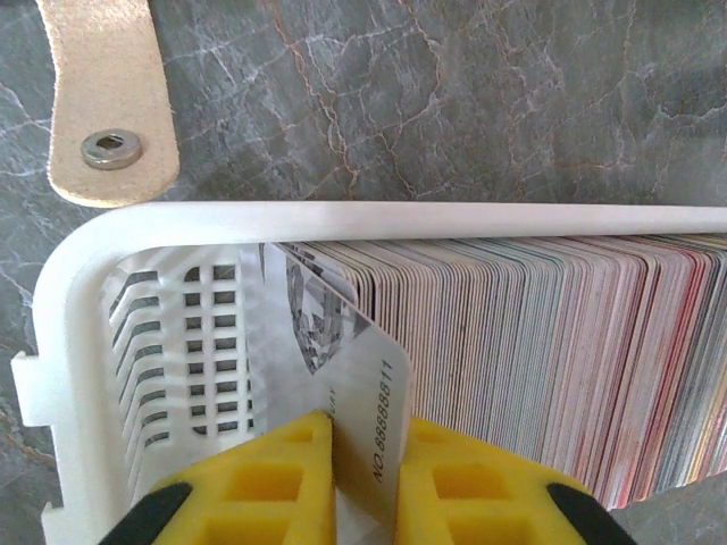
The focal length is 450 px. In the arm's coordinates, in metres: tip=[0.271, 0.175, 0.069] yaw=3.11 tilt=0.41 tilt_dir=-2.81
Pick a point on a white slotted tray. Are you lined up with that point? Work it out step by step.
White slotted tray: at (341, 216)
Where the gripper would land: (303, 329)
Gap right in the image ≈ 0.000 m
Gap up in the image ≈ 0.044 m
Image right, in the arm's axes = (cos(yaw), sin(yaw)) = (cos(3.11), sin(3.11)) = (-1.000, 0.032)
Image up, in the arm's axes = (-sin(yaw), cos(yaw)) = (-0.032, -1.000)
Move = gap right · image right + gap up · image up = 0.000 · (-1.000, 0.032) + 0.044 · (-0.032, -1.000) = (-0.001, -0.044) m
Goal = tip + move = (0.271, 0.175) + (-0.001, -0.044) = (0.270, 0.131) m
Length of the move = √((-0.001)² + (-0.044)²) = 0.044 m
Lined up (within 0.02 m)? 0.044 ≥ 0.02, so no
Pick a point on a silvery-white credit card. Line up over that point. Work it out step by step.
Silvery-white credit card: at (364, 375)
Where the gripper would land: (303, 329)
Gap right in the image ≈ -0.006 m, ignoring height (the point only appears right of the landing spot because of the viewpoint)
Gap up in the image ≈ 0.022 m, ignoring height (the point only appears below the landing spot because of the viewpoint)
Image right, in the arm's axes = (cos(yaw), sin(yaw)) = (cos(3.11), sin(3.11)) = (-1.000, 0.032)
Image up, in the arm's axes = (-sin(yaw), cos(yaw)) = (-0.032, -1.000)
Move = gap right · image right + gap up · image up = -0.006 · (-1.000, 0.032) + 0.022 · (-0.032, -1.000) = (0.005, -0.022) m
Goal = tip + move = (0.271, 0.175) + (0.005, -0.022) = (0.276, 0.153) m
Length of the move = √(0.005² + (-0.022)²) = 0.023 m
Lined up before the move (within 0.02 m)? 0.023 ≥ 0.02, so no
